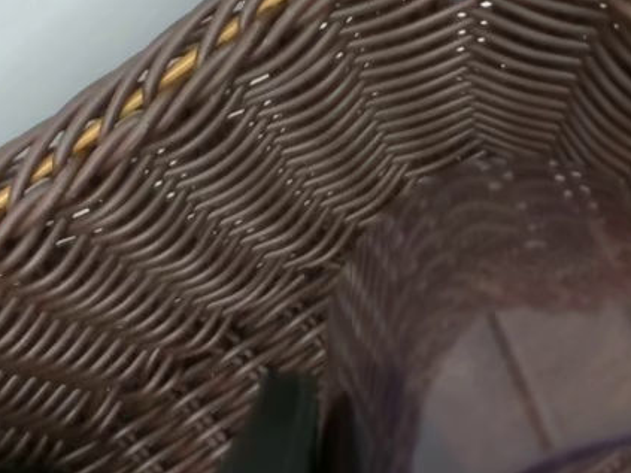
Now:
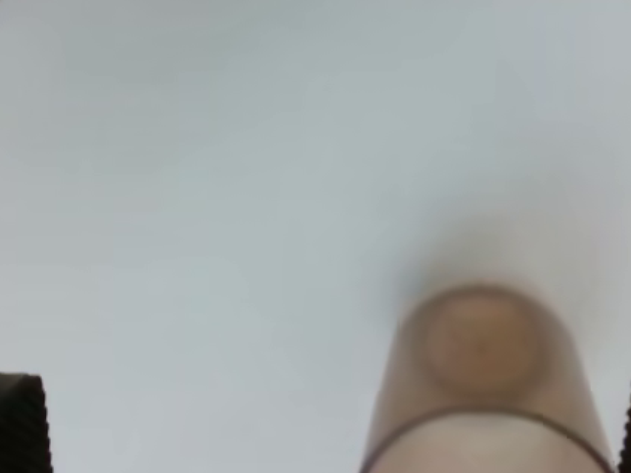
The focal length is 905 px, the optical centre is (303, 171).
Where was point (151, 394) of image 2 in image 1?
out of view
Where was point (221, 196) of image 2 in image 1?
out of view
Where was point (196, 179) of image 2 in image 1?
out of view
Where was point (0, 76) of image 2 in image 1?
out of view
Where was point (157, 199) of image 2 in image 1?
out of view
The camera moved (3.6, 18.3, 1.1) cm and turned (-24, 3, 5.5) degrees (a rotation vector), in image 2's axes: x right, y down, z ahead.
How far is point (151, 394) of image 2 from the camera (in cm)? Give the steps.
Match in image 1: out of view, so can't triangulate
Depth ≈ 35.4 cm
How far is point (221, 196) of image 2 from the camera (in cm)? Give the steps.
Match in image 1: out of view, so can't triangulate
Depth ≈ 32.5 cm
